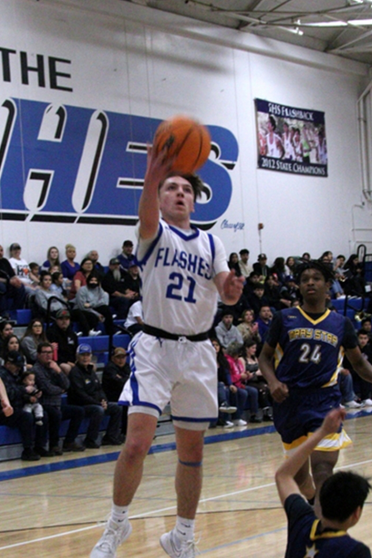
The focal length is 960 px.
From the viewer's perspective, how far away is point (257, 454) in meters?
11.9

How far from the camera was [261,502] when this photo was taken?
816 cm

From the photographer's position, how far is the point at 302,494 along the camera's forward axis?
18.8 feet

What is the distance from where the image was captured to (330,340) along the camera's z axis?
19.3 ft

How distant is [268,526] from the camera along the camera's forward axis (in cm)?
701

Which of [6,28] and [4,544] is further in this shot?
[6,28]

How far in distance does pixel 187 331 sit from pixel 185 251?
393 millimetres

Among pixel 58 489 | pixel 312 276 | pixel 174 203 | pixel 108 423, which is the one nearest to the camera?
pixel 174 203

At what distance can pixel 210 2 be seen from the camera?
68.9 ft

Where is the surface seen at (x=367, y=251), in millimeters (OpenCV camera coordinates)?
(4840, -736, 25757)

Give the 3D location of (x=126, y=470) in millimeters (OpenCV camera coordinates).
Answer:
(-285, 925, 4606)

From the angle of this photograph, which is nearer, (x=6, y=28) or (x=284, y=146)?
(x=6, y=28)

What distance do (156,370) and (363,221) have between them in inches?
853

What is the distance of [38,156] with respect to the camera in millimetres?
17661

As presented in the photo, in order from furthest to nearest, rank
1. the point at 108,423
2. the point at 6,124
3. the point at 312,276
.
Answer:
the point at 6,124
the point at 108,423
the point at 312,276

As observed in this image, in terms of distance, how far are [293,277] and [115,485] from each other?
51.0 ft

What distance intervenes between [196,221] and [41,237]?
420cm

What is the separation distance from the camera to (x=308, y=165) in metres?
24.0

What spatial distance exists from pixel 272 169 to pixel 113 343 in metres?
8.78

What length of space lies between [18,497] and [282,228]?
1454cm

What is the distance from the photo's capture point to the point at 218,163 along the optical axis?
2137 centimetres

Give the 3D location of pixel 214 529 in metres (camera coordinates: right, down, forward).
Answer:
(0.21, 1.84, 7.00)

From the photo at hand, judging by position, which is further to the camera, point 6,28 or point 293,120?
point 293,120
